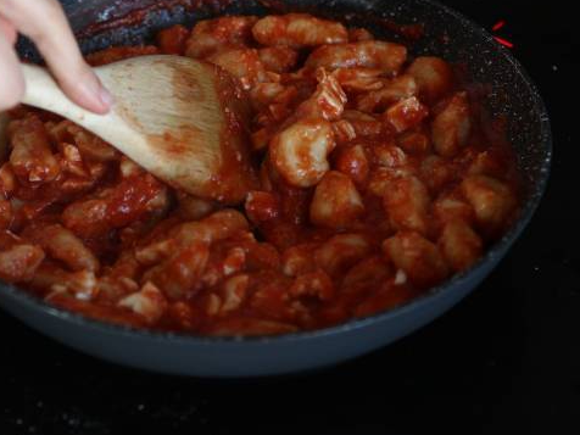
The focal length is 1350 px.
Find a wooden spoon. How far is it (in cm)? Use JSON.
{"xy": [166, 121], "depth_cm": 58.6}
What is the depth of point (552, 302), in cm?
56.2
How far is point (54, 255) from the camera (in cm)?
56.2
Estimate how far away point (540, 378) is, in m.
0.53
